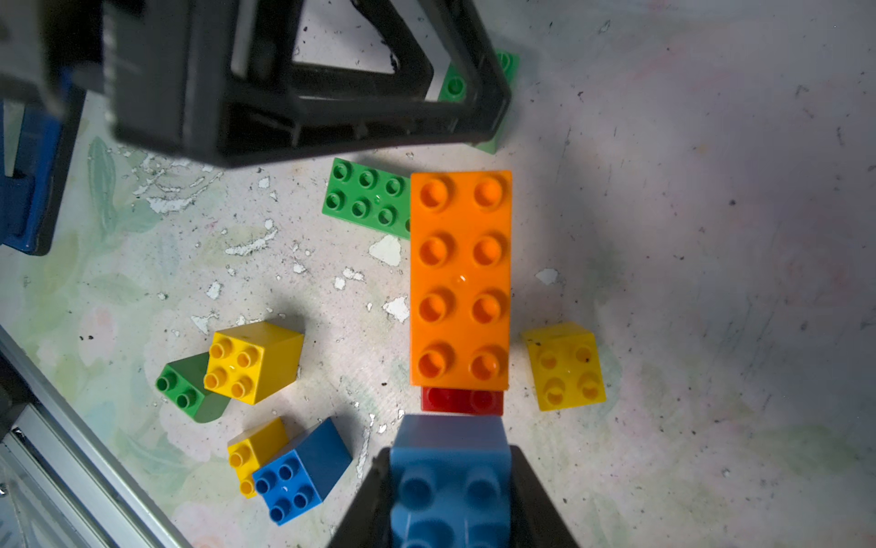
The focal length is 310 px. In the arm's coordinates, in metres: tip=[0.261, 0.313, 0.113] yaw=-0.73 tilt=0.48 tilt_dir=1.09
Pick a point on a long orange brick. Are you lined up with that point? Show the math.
Long orange brick: pixel (460, 280)
Spot straight below the gripper: (444, 460)
Offset right in the picture ~ 0.004 m
Offset up in the picture ~ 0.052 m
Picture right, in the arm's axes = (cos(yaw), sin(yaw)) = (cos(-0.73), sin(-0.73)) = (0.745, -0.667)
Picture up, in the arm's axes = (-sin(yaw), cos(yaw)) = (0.667, 0.745)
Move = offset right * picture right + offset up * picture up = 0.004 * (0.745, -0.667) + 0.052 * (0.667, 0.745) = (0.038, 0.036) m
New position = tip + move = (0.261, 0.313) + (0.038, 0.036) = (0.299, 0.349) m
Distance to move = sqrt(0.038**2 + 0.036**2) = 0.052 m
Lined up (within 0.02 m)? 0.052 >= 0.02, so no
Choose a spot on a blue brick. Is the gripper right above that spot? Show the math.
Blue brick: pixel (450, 480)
Spot straight below the gripper: (444, 460)
Offset right in the picture ~ 0.003 m
Offset up in the picture ~ 0.004 m
Picture right, in the arm's axes = (cos(yaw), sin(yaw)) = (cos(-0.73), sin(-0.73)) = (0.745, -0.667)
Picture up, in the arm's axes = (-sin(yaw), cos(yaw)) = (0.667, 0.745)
Move = offset right * picture right + offset up * picture up = 0.003 * (0.745, -0.667) + 0.004 * (0.667, 0.745) = (0.005, 0.001) m
New position = tip + move = (0.261, 0.313) + (0.005, 0.001) = (0.266, 0.314) m
Distance to move = sqrt(0.005**2 + 0.001**2) = 0.005 m
Lined up (within 0.02 m)? 0.005 < 0.02, so yes
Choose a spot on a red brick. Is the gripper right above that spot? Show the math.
Red brick: pixel (461, 401)
Spot straight below the gripper: (444, 460)
Offset right in the picture ~ 0.004 m
Offset up in the picture ~ 0.013 m
Picture right, in the arm's axes = (cos(yaw), sin(yaw)) = (cos(-0.73), sin(-0.73)) = (0.745, -0.667)
Picture up, in the arm's axes = (-sin(yaw), cos(yaw)) = (0.667, 0.745)
Move = offset right * picture right + offset up * picture up = 0.004 * (0.745, -0.667) + 0.013 * (0.667, 0.745) = (0.012, 0.007) m
New position = tip + move = (0.261, 0.313) + (0.012, 0.007) = (0.273, 0.320) m
Distance to move = sqrt(0.012**2 + 0.007**2) = 0.014 m
Lined up (within 0.02 m)? 0.014 < 0.02, so yes
